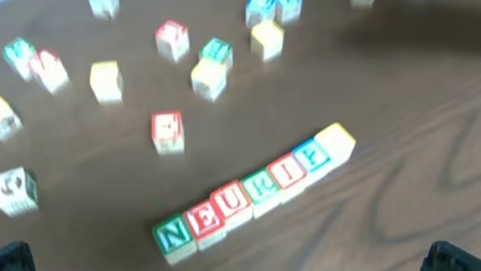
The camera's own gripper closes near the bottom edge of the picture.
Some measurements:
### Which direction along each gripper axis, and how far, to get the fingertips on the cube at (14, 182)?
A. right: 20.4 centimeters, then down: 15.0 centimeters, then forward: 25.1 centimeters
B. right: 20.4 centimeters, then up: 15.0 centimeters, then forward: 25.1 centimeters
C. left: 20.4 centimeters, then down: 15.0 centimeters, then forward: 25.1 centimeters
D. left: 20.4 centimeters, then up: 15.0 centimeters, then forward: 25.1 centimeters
C. left: 20.4 centimeters, then down: 15.0 centimeters, then forward: 25.1 centimeters

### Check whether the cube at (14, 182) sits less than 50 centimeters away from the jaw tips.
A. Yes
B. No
A. Yes

